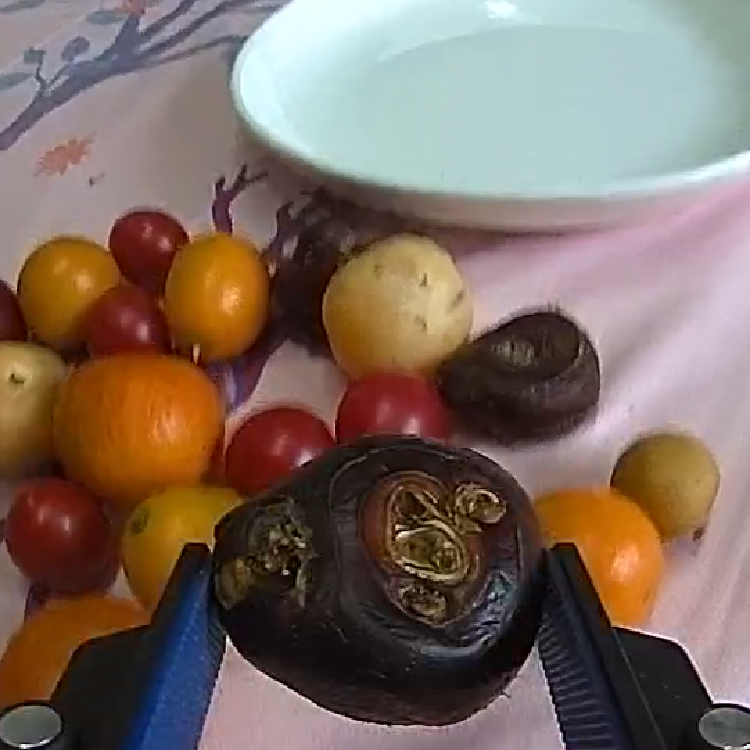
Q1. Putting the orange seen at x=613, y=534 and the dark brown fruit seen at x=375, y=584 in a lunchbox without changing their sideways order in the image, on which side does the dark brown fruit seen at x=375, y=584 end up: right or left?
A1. left

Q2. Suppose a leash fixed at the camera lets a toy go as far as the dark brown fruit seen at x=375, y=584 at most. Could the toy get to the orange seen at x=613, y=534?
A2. no

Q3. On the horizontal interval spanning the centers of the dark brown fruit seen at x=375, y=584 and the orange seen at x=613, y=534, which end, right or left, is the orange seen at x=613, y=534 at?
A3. right

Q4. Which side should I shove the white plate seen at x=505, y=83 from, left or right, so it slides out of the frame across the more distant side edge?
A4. right

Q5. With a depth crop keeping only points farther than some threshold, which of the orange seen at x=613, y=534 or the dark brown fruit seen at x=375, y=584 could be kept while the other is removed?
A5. the orange

